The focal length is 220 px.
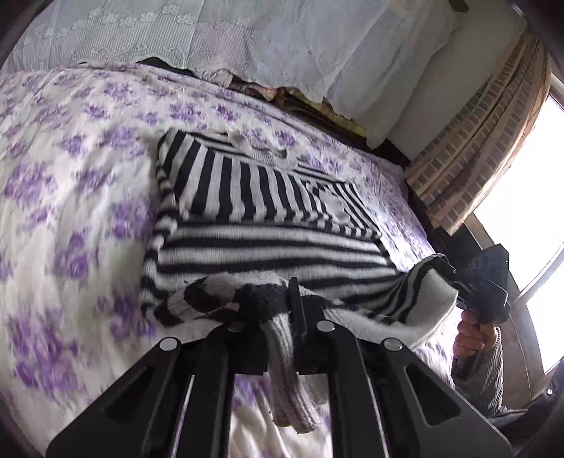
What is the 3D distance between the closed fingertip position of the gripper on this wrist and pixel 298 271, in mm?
97

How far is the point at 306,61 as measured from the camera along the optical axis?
0.503 metres

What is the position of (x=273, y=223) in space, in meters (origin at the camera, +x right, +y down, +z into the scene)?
(-0.008, -0.010, 0.259)

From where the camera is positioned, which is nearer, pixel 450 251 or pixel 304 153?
pixel 304 153

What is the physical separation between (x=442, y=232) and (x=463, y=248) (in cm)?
12.8

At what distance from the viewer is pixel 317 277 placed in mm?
233

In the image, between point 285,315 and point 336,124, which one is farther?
point 336,124

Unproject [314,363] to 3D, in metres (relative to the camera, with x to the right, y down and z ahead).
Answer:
(0.014, 0.051, 0.071)

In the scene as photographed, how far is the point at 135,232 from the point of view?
0.168 m

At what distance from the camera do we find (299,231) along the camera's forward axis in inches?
10.83

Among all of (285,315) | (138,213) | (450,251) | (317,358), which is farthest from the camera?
(450,251)

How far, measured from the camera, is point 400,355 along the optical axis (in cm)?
6.1

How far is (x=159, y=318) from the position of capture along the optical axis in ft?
0.426

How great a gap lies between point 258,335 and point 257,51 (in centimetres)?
67.0

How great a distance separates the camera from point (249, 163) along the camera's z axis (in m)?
0.324

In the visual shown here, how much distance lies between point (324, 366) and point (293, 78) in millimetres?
706

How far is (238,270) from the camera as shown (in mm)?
198

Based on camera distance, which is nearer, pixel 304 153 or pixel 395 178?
pixel 304 153

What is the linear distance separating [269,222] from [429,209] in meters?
0.728

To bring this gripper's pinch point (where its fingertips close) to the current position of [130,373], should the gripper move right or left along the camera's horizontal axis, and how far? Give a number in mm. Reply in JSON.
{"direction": "left", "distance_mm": 52}

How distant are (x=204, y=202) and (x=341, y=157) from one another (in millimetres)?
483

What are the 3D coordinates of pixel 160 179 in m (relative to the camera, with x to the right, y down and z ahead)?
(-0.135, -0.059, 0.215)

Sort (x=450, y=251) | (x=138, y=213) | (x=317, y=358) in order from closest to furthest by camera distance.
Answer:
(x=317, y=358)
(x=138, y=213)
(x=450, y=251)

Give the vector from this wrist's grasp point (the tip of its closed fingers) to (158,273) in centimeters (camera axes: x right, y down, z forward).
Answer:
(-9.9, 0.0, 2.5)

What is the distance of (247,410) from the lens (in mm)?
116

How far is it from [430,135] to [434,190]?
0.298m

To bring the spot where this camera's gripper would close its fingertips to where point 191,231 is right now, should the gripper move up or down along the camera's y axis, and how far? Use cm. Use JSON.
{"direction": "up", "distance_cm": 3.4}
